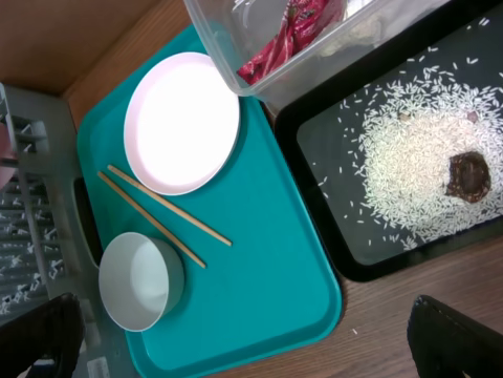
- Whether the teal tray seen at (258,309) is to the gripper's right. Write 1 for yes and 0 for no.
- 1
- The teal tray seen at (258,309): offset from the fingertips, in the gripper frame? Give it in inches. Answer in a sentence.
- The fingertips will meet the teal tray seen at (258,309) after a gripper-frame move of 0.6 in right, 8.5 in down and 8.8 in forward.
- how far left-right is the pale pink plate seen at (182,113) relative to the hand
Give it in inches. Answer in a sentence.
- The left/right displacement of the pale pink plate seen at (182,113) relative to the tool tip is 3.3 in left.
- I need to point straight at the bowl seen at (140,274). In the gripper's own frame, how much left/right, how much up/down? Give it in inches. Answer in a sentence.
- To line the gripper up with the bowl seen at (140,274) in its own frame, it should move 5.7 in left and 9.1 in down.
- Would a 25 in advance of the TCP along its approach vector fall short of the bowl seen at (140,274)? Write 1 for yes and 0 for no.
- 0
